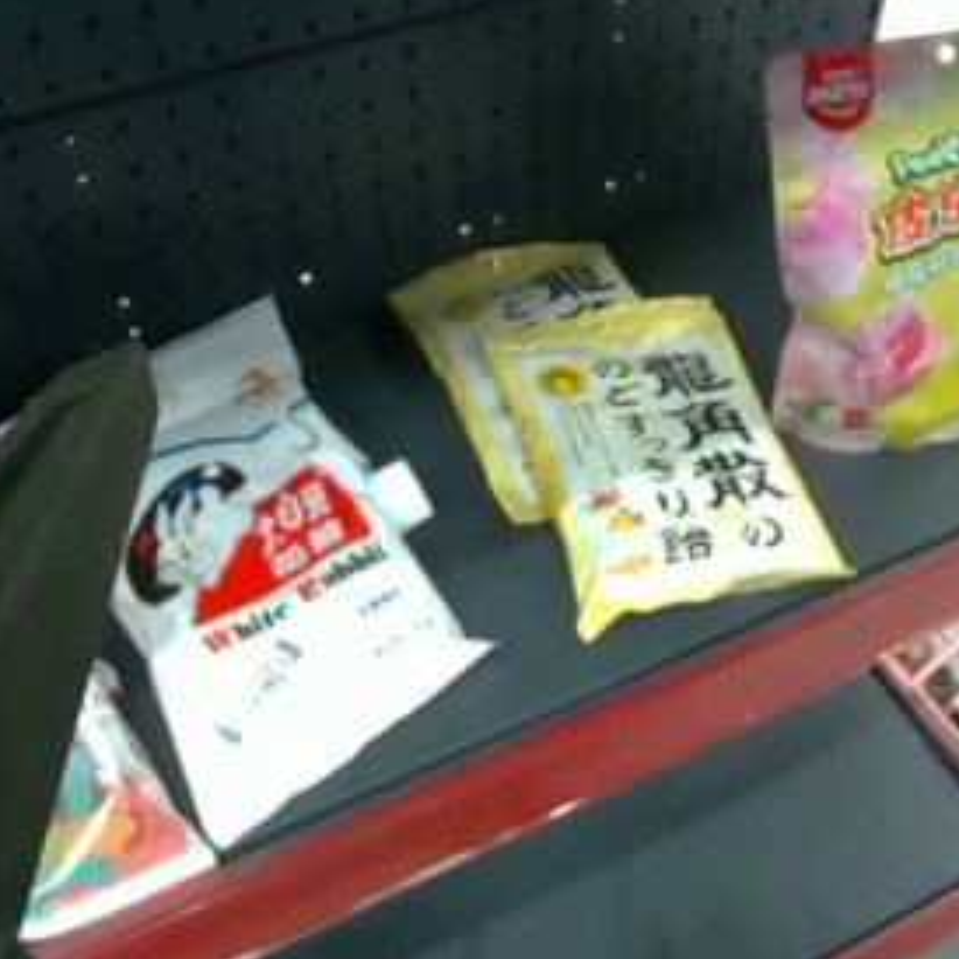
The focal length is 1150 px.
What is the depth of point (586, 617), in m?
0.51
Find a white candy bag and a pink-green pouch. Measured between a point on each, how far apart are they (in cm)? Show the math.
White candy bag: pixel (278, 579), depth ≈ 49.3 cm
Pink-green pouch: pixel (939, 232), depth ≈ 52.9 cm
Gap across the image ≈ 33.6 cm
Depth gap = 52.9 − 49.3 = 3.6 cm
Straight-line distance = √(gap across the image² + depth gap²) = √(33.6² + 3.6²) = 33.8 cm
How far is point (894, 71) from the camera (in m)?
0.50
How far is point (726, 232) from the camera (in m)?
0.72
